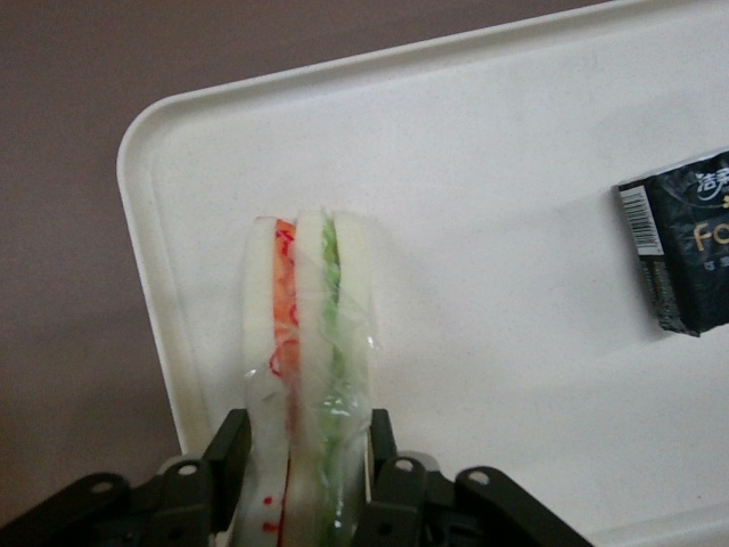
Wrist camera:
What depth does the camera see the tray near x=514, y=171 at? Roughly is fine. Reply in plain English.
Measured from the camera, the tray near x=514, y=171 is 0.21 m away.

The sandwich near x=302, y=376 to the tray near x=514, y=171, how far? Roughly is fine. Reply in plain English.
Straight-line distance, the sandwich near x=302, y=376 to the tray near x=514, y=171: 0.14 m.

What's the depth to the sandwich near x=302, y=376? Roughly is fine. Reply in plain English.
Along the camera's viewing axis, the sandwich near x=302, y=376 is 0.14 m out.

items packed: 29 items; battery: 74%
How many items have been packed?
29 items

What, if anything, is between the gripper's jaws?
The gripper has a sandwich in clear plastic wrap between its jaws.

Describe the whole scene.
A black two-jaw gripper is around a clear-wrapped sandwich with white bread and red and green fillings, over a white tray with rounded corners. A black package with a barcode and partly visible lettering lies on the right side of the tray. The tray sits on a plain brownish surface.

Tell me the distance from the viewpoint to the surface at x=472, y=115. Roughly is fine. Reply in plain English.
Looking through the camera, the surface at x=472, y=115 is about 0.21 m away.

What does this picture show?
It shows a robot gripper at a wrapped sandwich on a white tray, with a black package off to the right.

